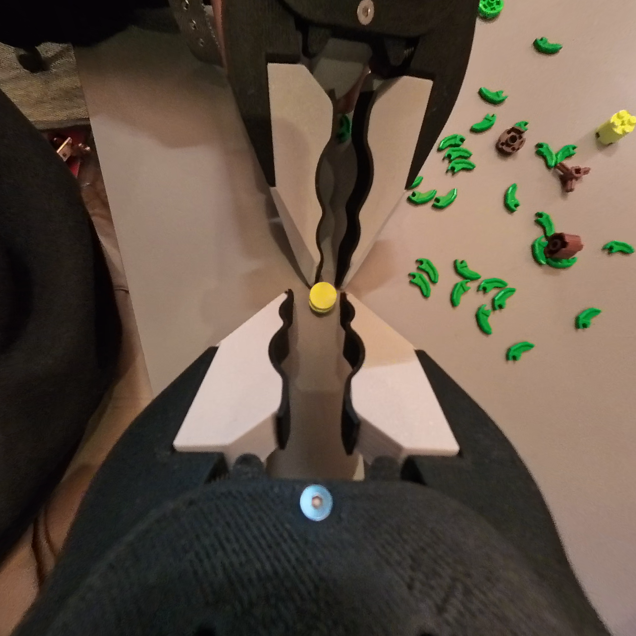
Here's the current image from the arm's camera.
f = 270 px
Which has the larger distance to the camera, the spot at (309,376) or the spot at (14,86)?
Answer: the spot at (14,86)
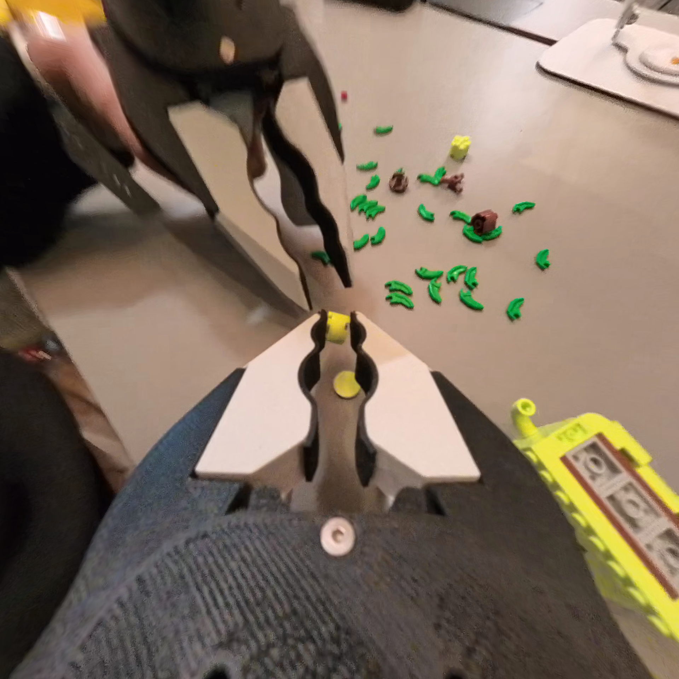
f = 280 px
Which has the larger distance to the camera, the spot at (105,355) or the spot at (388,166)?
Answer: the spot at (388,166)
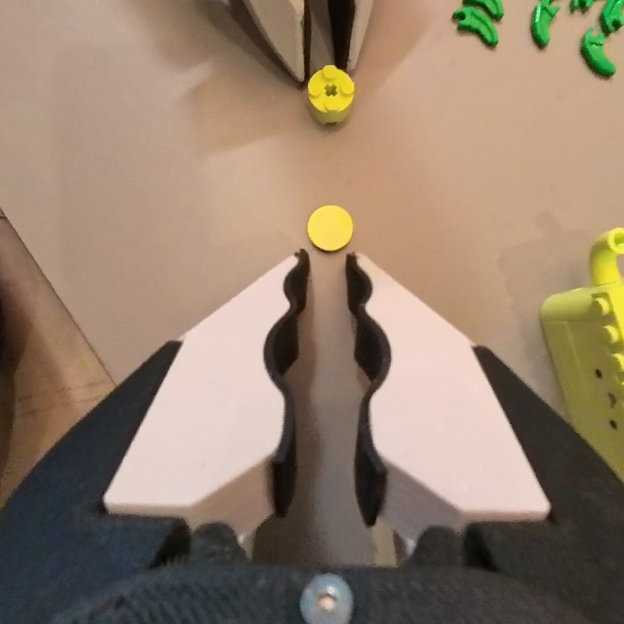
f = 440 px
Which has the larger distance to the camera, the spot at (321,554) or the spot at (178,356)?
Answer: the spot at (321,554)
